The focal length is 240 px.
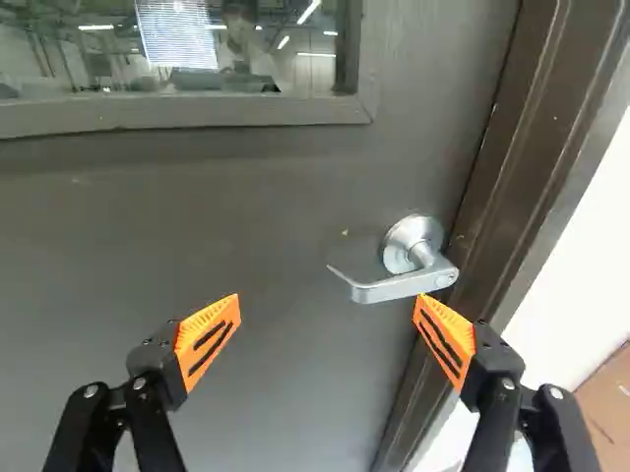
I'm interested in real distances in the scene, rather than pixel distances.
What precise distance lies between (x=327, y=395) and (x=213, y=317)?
1.211 ft

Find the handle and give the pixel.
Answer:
[394, 286]

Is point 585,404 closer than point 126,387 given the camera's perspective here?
No

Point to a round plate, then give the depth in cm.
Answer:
[411, 244], 28.1 cm

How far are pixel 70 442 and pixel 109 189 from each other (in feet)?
0.578

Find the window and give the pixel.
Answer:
[187, 60]

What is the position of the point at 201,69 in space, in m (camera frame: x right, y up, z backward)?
(-0.089, 0.128, -0.169)

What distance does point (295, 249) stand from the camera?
0.258 meters

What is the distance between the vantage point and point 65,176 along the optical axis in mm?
173

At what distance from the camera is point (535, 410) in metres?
0.099

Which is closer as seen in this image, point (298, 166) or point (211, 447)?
point (298, 166)

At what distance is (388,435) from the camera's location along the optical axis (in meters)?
0.595

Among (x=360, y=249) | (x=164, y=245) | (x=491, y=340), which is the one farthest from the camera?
(x=360, y=249)

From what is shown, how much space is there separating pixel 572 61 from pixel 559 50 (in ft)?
0.049

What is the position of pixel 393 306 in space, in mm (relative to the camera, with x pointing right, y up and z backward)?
(105, -93, -353)

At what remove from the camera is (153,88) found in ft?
0.547

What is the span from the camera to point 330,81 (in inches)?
7.69

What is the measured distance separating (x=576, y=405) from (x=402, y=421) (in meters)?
0.541

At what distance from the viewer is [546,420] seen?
0.305 ft

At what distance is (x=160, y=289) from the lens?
239mm
